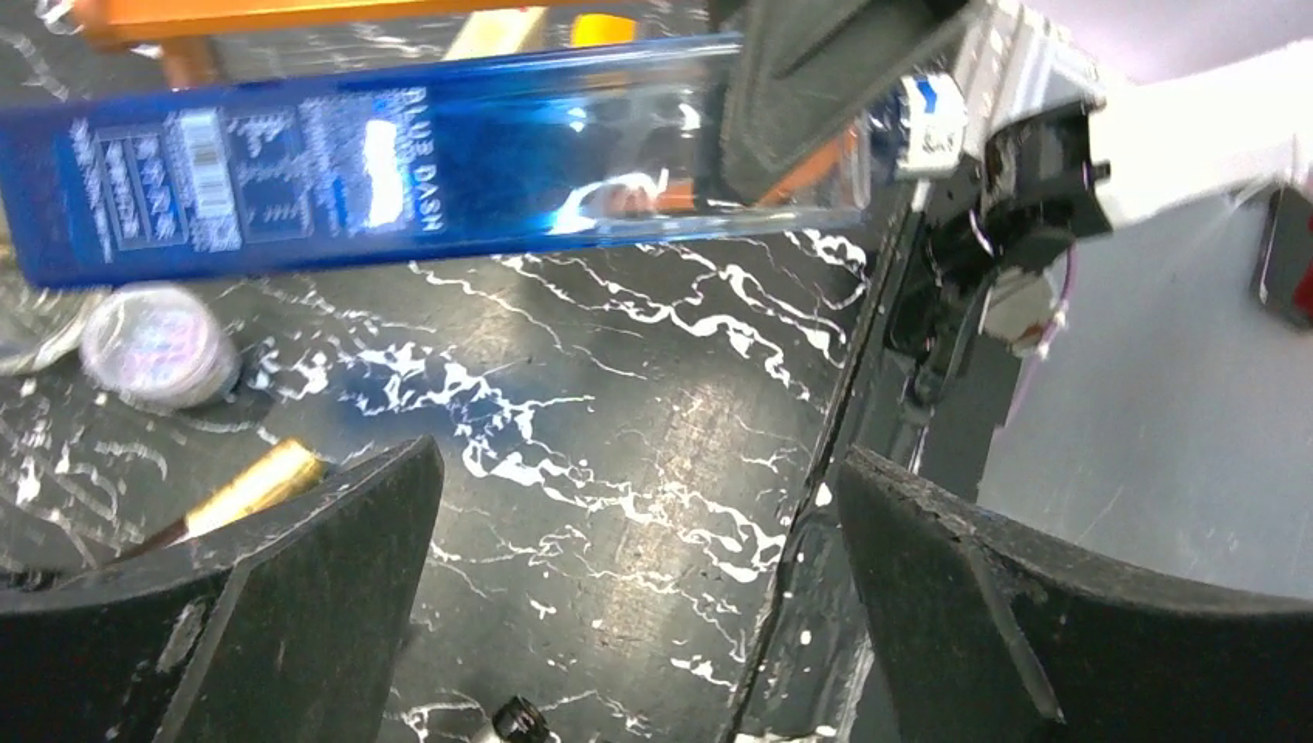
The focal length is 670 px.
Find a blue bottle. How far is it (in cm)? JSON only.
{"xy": [534, 154], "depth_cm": 20.3}
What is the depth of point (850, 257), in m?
0.519
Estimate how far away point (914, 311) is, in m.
0.513
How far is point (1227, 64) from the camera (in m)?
0.594
